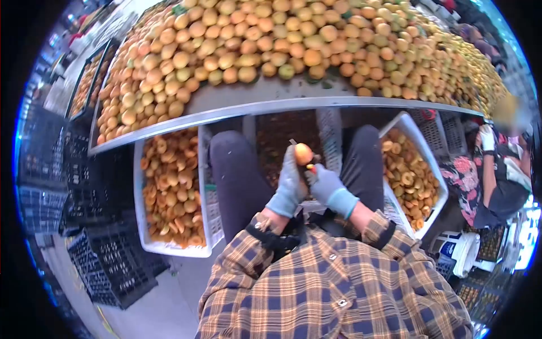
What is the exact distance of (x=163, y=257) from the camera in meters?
0.705

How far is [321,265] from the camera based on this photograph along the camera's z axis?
0.843 feet

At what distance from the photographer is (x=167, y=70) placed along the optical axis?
15.43 inches

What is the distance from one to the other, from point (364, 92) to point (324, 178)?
0.313 metres

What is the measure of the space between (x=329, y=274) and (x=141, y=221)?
29.14 inches

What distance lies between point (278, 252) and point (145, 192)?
60.4 cm

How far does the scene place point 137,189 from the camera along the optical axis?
55.2 cm

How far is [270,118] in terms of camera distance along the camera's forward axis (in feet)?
2.874

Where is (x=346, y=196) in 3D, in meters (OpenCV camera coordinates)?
(0.146, 0.072, 0.363)

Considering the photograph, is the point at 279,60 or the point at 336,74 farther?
the point at 336,74

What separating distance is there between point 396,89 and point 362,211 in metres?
0.408

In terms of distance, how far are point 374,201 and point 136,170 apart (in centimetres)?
89.7

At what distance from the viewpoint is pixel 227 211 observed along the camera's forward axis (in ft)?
1.267

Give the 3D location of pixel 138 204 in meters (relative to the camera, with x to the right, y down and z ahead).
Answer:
(-0.605, 0.174, 0.540)

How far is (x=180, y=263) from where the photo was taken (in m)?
0.756

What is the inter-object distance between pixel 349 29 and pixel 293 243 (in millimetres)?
616

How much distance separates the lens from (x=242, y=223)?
1.234ft

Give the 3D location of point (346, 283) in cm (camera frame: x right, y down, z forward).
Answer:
(9.8, 17.9, 20.1)

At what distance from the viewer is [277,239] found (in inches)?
13.70

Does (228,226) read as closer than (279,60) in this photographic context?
Yes
